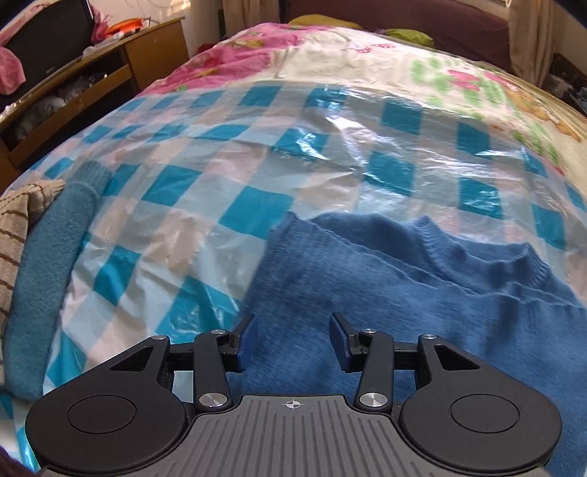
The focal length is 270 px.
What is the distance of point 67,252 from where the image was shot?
239 millimetres

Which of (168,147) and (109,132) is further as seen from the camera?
(109,132)

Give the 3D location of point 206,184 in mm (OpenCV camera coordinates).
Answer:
(-94, -73, 274)

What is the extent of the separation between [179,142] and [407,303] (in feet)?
1.103

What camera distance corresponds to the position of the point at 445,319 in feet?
0.558

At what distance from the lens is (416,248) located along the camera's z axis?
211mm

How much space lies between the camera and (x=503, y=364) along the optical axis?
147 millimetres

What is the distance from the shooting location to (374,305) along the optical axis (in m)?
0.181

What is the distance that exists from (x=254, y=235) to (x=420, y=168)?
0.211m

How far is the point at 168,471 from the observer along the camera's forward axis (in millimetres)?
33

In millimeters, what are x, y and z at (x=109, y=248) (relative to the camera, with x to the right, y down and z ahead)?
(-202, -5, 249)

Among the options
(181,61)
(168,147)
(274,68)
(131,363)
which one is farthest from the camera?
(181,61)

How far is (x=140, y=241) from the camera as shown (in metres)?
0.243

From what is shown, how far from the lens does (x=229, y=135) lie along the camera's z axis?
32.9cm

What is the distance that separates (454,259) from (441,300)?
4.7cm

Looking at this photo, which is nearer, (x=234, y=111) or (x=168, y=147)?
(x=168, y=147)

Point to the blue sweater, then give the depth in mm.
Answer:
[385, 294], 186 mm

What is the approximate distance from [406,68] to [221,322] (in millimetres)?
675
